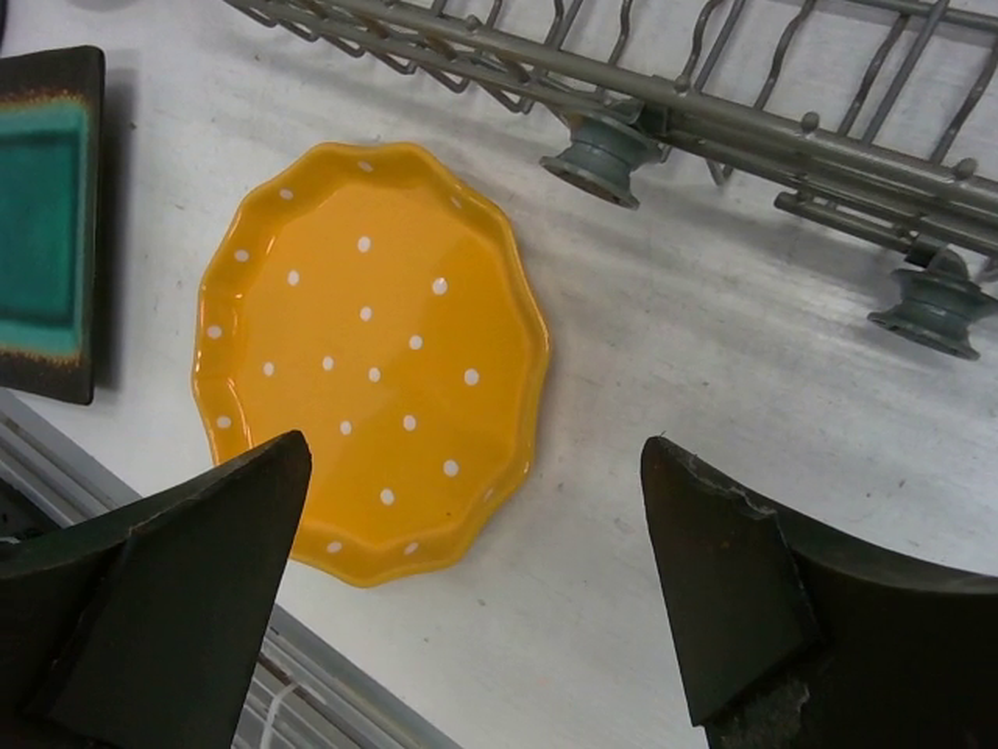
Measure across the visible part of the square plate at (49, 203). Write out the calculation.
True size ≈ 20.6 cm
Opposite edges: (52, 50), (52, 397)
Size in pixels = 397 - 50 = 347 px
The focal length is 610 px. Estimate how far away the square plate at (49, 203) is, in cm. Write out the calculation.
Depth = focal length × true size / size in pixels = 610 × 20.6 / 347 = 36.2 cm
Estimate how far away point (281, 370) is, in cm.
30.8
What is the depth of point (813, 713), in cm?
7.3
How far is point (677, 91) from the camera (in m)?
0.14
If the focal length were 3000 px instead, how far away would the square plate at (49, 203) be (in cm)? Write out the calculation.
Depth = focal length × true size / size in pixels = 3000 × 20.6 / 347 = 178.1 cm
